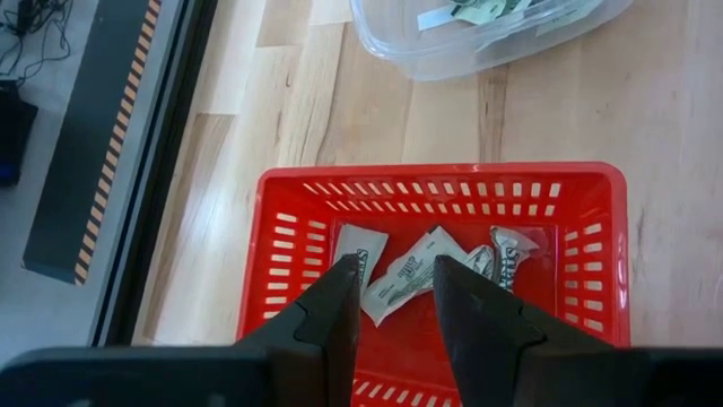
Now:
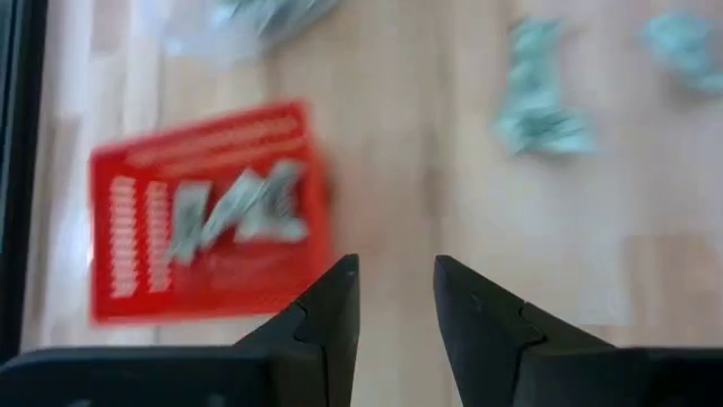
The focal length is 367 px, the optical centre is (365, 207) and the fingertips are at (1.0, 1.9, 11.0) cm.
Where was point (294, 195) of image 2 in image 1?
[517, 277]
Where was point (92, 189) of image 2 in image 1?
[257, 216]
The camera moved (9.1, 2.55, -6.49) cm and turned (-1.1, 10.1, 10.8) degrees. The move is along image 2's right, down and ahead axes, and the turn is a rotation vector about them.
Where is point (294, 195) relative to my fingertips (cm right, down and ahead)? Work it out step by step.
Match in image 1: (517, 277)
Lens distortion: small
Without the rotation = (517, 277) rotated by (1.1, -10.1, -10.8) degrees = (455, 244)
Shift in x = 455 - 294 = 161 px
Pixels from centre = 455 - 365 = 90 px
Depth = (focal length * move right - pixels from centre * move ahead) / shift = (367 * 9.1 - 90 * (-6.49)) / 161 = (3339.7 - (-584.1)) / 161 = 3923.8 / 161 = 24.4 cm
Right of the camera = (x - centre x) * depth / focal length = (294 - 365) * 24.4 / 367 = -4.7 cm
Down from the camera = (y - centre y) * depth / focal length = (195 - 207) * 24.4 / 367 = -0.8 cm
Offset = (right, down, depth) - fingertips = (-4.7, -0.8, 24.4) - (1.0, 1.9, 11.0) = (-5.7, -2.7, 13.4) cm
Would closing now pinch that exact spot? no
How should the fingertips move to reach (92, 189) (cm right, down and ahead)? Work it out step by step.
Match in image 1: (257, 216)
Lens distortion: small
Without the rotation = (257, 216) rotated by (1.1, -10.1, -10.8) degrees = (186, 237)
Shift in x = 186 - 92 = 94 px
Pixels from centre = 186 - 365 = -179 px
Depth = (focal length * move right - pixels from centre * move ahead) / shift = (367 * 9.1 - (-179) * (-6.49)) / 94 = (3339.7 - 1161.71) / 94 = 2177.99 / 94 = 23.2 cm
Right of the camera ≈ -17.5 cm
Down from the camera ≈ -1.2 cm
Offset = (right, down, depth) - fingertips = (-17.5, -1.2, 23.2) - (1.0, 1.9, 11.0) = (-18.5, -3.1, 12.2) cm
Would closing now pinch that exact spot? no
